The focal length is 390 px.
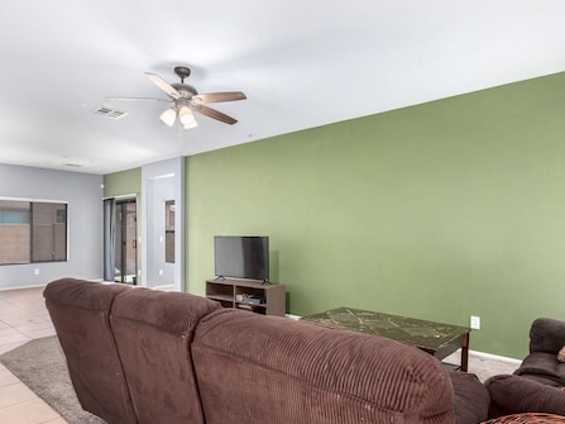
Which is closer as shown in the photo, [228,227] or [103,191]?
[228,227]

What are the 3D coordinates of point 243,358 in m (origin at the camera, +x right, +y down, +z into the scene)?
(-0.13, 0.47, 1.22)

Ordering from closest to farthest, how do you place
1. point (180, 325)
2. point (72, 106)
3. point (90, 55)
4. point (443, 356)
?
point (180, 325) < point (443, 356) < point (90, 55) < point (72, 106)

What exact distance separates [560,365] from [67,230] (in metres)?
9.03

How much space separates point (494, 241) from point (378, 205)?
4.16 ft

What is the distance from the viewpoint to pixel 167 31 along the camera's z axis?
2.75 metres

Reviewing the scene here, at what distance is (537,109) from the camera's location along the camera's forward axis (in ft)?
11.9

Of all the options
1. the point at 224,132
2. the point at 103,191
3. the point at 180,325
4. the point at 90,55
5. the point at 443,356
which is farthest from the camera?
the point at 103,191

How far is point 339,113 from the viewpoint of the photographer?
465 cm

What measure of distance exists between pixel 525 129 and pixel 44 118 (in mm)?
5361

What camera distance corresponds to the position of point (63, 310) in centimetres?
204

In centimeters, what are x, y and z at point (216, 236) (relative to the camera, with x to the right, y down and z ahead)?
(-105, 39, 614)

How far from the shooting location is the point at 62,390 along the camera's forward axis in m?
2.86

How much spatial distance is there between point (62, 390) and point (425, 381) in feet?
9.76

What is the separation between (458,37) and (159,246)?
6751 millimetres

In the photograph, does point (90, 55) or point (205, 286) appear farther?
point (205, 286)

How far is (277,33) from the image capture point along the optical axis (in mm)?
2828

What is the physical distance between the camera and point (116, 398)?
77.6 inches

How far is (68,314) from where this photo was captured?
6.63 feet

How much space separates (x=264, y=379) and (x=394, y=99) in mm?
3658

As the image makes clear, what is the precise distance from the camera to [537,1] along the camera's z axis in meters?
2.47

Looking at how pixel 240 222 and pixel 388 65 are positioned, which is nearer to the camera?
pixel 388 65

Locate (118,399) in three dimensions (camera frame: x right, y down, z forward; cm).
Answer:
(-86, 98, 197)
